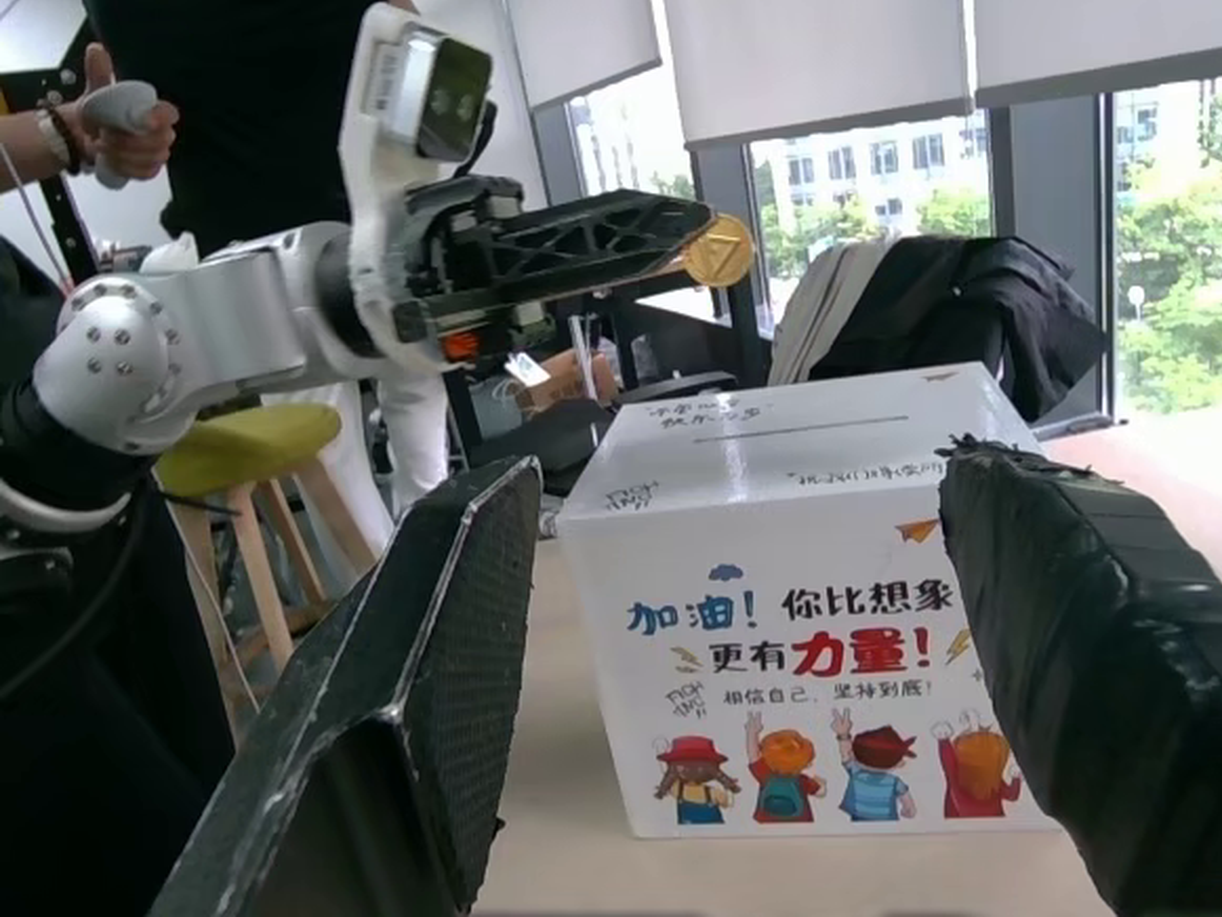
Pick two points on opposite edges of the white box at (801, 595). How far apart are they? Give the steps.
Physical span: about 18.1 cm
Edges: (794, 388), (811, 834)
Span in pixels = sqrt((811 - 794)^2 + (834 - 388)^2) = 446 px
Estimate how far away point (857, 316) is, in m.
1.003
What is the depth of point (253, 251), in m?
0.306
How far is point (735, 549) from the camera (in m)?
0.286
